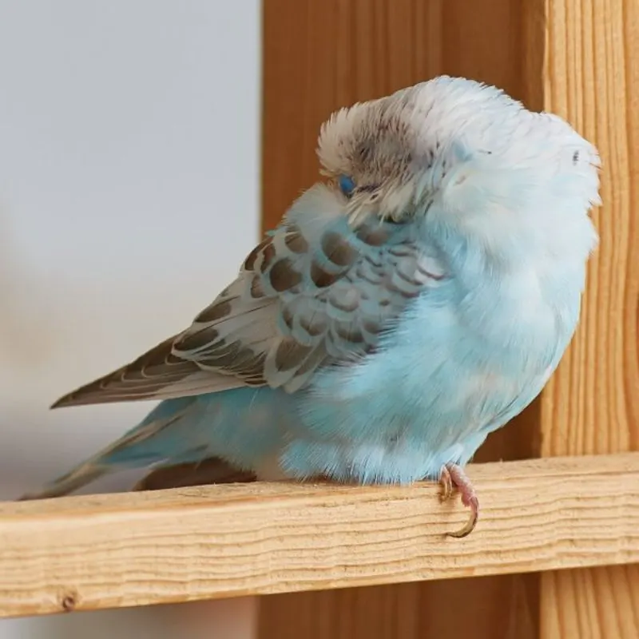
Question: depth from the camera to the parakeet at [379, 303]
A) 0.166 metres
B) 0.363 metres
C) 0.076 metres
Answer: B

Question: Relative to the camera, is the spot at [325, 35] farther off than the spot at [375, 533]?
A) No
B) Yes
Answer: B

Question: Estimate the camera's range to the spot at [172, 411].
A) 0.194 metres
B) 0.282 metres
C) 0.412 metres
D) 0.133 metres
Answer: C

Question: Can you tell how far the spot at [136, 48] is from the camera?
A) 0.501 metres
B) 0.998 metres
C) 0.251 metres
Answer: A

